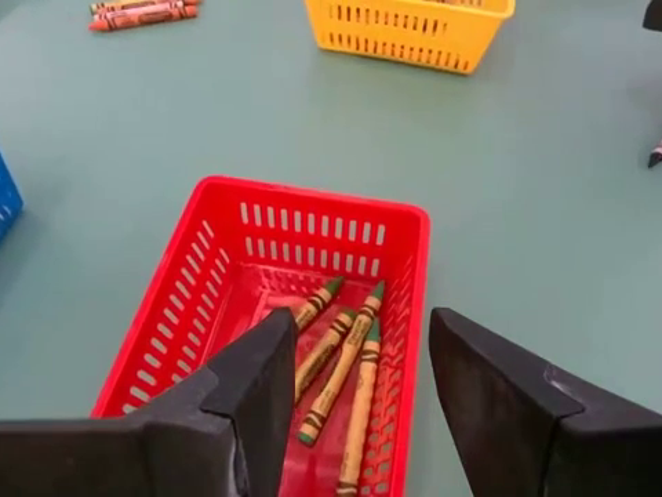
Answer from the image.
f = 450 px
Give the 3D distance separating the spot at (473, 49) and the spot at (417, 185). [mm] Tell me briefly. Measured point to point, the spot at (473, 49) and the spot at (417, 185) are 122mm apart.
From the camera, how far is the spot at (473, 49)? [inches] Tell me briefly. The depth of the spot at (473, 49) is 13.1in.
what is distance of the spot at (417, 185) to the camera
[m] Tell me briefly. The camera sees the spot at (417, 185) at a depth of 0.300m.
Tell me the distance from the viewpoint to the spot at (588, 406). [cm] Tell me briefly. In this image, the depth of the spot at (588, 406) is roughly 6.1cm.
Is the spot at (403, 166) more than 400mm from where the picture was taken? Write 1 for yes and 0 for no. 0
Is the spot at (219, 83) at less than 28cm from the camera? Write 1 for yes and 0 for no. 0
